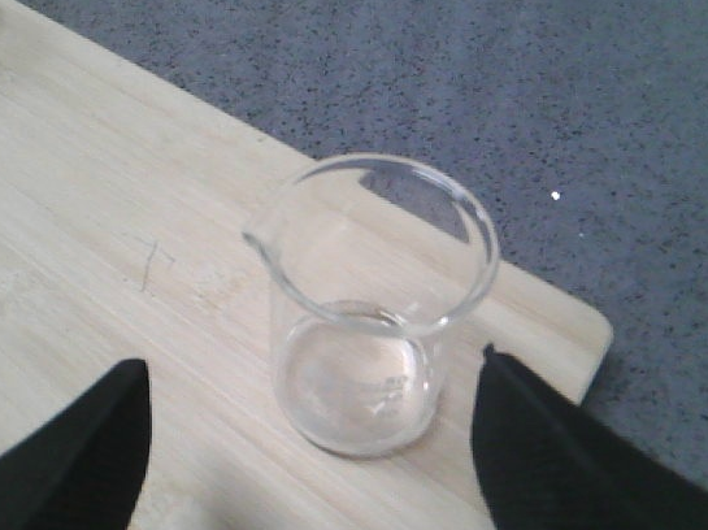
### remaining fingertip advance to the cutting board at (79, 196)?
10.9 cm

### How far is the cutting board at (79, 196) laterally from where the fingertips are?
8.1 cm left

